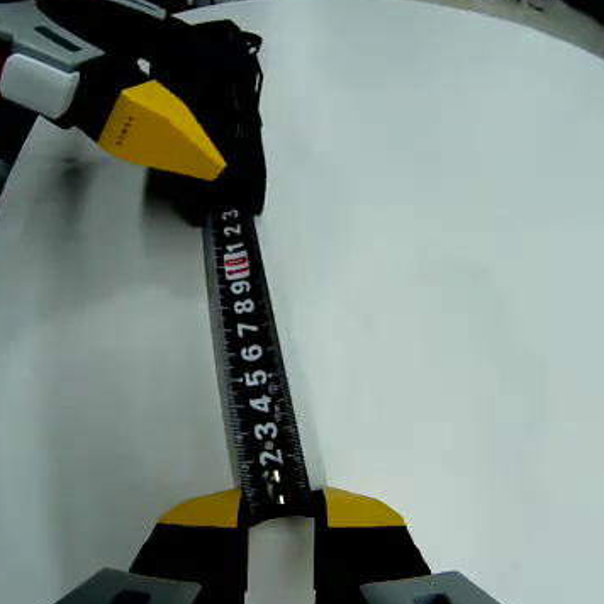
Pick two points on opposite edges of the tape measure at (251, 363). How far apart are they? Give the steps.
True span ≈ 2.2 cm
Edges: (220, 370), (280, 358)
Span in the image = √((280 − 220)² + (370 − 358)²) = 61 px
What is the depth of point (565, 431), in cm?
12.6
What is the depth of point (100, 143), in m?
0.114
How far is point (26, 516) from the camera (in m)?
0.120
